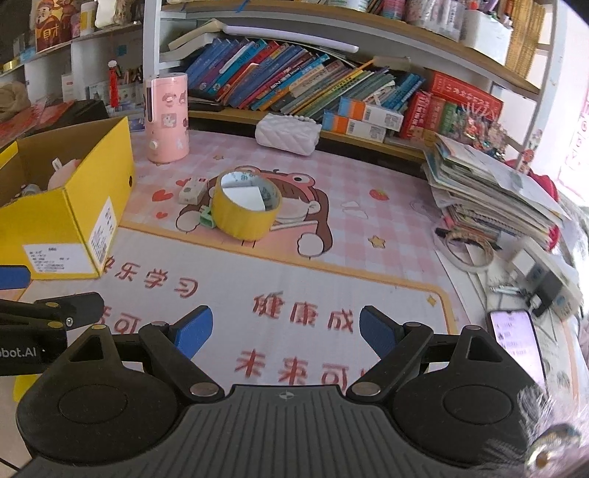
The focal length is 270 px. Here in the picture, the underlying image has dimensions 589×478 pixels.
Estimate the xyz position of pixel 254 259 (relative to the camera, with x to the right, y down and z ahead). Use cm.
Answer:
(-3.4, 1.7, 30.8)

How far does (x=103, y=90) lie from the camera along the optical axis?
71.7cm

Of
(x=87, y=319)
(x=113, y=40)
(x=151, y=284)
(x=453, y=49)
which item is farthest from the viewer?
(x=113, y=40)

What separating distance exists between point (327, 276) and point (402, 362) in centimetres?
23.7

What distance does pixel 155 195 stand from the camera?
1.245ft

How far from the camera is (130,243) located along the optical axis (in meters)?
0.30

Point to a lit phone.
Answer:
(515, 345)

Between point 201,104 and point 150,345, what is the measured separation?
67.3 centimetres

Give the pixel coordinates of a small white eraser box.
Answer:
(191,191)

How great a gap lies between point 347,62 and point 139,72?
0.67m

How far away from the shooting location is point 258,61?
0.55m

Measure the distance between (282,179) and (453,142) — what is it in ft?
1.14

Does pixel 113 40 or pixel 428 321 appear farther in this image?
pixel 113 40

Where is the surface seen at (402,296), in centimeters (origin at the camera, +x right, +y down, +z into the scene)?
(13.5, 6.0, 29.1)

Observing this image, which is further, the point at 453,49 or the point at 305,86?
the point at 305,86

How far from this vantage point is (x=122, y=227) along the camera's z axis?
0.32 meters

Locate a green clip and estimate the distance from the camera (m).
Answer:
(205, 216), 0.331 m

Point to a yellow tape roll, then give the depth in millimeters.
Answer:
(244,207), 321 millimeters

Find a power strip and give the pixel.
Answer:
[545,275]

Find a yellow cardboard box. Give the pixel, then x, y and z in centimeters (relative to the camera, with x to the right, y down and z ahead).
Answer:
(73,220), at (-19.5, -2.2, 19.8)

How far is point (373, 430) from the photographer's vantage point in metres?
0.04

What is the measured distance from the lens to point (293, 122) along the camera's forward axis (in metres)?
0.52

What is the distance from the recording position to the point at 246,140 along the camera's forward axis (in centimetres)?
57.0
